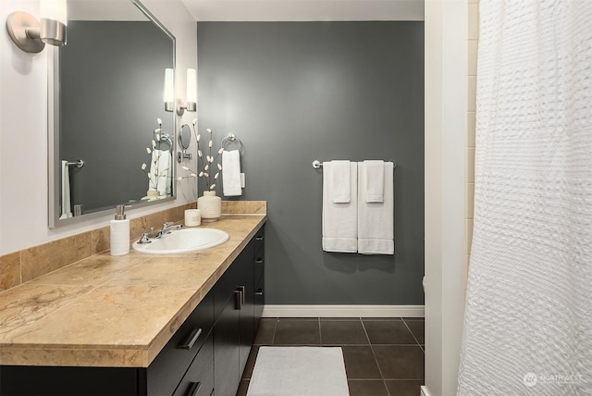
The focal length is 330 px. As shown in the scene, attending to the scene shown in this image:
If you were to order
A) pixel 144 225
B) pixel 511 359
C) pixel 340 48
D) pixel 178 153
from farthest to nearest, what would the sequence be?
1. pixel 340 48
2. pixel 178 153
3. pixel 144 225
4. pixel 511 359

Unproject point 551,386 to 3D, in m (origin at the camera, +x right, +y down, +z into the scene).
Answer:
(0.63, 0.47, 0.81)

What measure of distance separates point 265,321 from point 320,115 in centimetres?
175

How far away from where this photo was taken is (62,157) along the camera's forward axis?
1202 mm

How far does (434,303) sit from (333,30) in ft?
7.33

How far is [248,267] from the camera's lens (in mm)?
1975

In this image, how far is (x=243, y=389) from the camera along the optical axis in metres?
1.79

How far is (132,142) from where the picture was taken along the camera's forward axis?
1691 mm

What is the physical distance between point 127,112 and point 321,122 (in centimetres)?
152

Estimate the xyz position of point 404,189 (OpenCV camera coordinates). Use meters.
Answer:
(0.90, -0.07, 2.72)

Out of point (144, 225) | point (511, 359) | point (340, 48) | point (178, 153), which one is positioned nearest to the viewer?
point (511, 359)

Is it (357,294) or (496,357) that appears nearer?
(496,357)

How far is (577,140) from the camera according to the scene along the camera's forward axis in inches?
28.4

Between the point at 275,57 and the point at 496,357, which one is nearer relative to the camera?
the point at 496,357

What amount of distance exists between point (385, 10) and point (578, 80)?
218 cm

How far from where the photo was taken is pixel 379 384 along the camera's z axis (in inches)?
72.1

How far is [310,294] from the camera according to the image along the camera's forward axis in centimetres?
275

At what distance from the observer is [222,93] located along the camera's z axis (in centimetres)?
271

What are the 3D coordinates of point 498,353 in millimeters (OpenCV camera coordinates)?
(612, 472, 994)

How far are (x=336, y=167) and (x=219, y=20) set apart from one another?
5.04ft

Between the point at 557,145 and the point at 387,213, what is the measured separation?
6.17 ft

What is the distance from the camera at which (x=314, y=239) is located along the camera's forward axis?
2752mm

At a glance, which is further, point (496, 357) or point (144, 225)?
point (144, 225)
